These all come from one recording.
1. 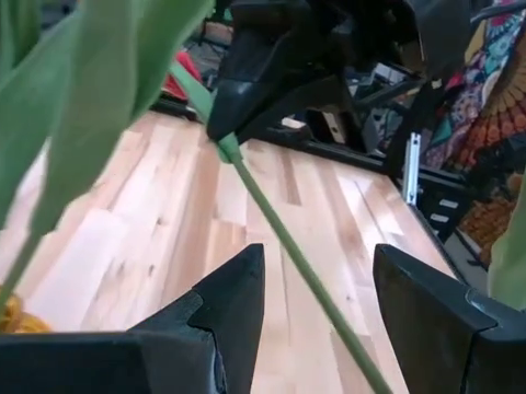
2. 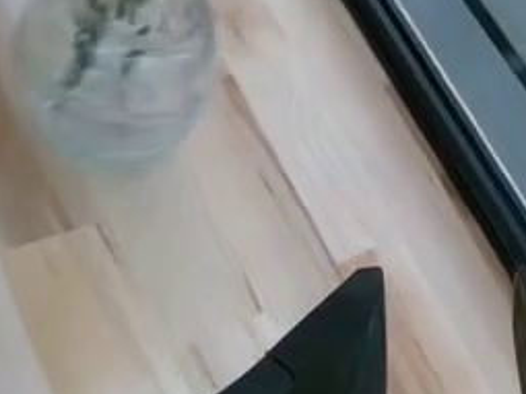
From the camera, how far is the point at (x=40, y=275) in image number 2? The depth is 0.277 meters.
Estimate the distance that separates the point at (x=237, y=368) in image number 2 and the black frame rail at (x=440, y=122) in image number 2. Roughly 0.182 meters in a straight line.
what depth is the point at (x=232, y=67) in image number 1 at Maybe 0.200 meters.
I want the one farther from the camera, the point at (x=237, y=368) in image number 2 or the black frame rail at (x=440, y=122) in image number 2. the black frame rail at (x=440, y=122) in image number 2
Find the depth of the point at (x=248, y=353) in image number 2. It's about 0.288 meters away.
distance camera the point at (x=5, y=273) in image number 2 The camera is 0.273 meters from the point at (x=5, y=273) in image number 2.
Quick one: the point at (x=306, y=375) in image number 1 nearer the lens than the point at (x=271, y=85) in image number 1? no
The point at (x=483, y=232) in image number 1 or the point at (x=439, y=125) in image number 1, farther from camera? I'd go with the point at (x=439, y=125) in image number 1.
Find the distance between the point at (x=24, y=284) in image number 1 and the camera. The point at (x=24, y=284) in image number 1 sits about 0.301 meters away.
